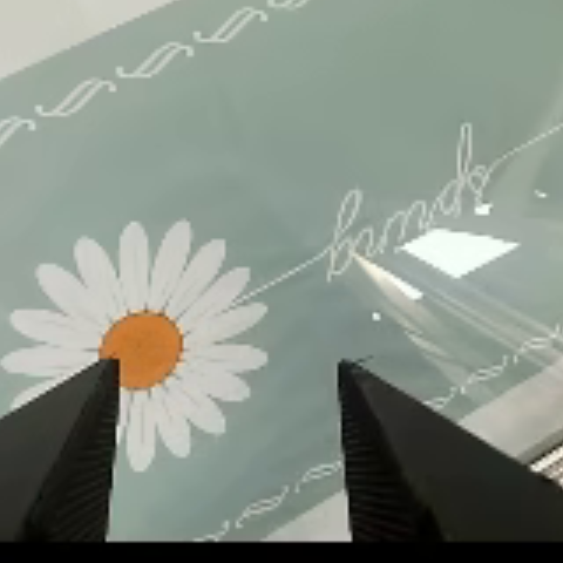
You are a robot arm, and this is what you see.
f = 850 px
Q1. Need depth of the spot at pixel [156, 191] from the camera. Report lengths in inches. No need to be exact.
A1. 14 inches

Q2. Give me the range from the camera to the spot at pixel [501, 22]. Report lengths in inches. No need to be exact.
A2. 16 inches

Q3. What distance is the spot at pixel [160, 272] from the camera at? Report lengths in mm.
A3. 369 millimeters

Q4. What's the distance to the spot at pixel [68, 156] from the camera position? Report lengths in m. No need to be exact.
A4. 0.34 meters

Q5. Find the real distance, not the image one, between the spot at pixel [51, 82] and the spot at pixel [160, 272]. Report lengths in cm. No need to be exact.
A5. 9 centimeters

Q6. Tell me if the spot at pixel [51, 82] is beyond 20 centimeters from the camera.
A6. Yes

